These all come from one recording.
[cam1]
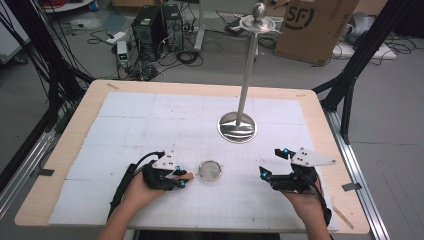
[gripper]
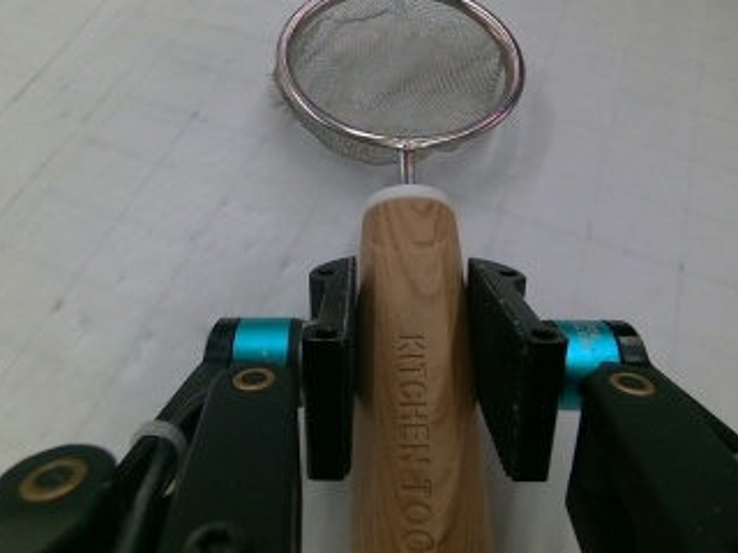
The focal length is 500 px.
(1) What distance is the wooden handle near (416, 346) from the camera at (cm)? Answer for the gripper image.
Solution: 8.2 centimeters
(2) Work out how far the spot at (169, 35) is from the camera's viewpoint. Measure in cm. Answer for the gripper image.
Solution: 17.0 centimeters
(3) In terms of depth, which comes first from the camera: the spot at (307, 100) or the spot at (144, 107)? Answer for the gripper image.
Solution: the spot at (307, 100)
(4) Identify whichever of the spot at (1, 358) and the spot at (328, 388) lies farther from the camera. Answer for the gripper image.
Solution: the spot at (1, 358)
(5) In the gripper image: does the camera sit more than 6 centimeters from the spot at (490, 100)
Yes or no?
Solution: yes
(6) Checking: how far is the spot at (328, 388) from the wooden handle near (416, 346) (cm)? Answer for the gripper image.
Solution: 1.8 centimeters
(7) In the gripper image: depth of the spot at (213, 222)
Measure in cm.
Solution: 13.5 centimeters
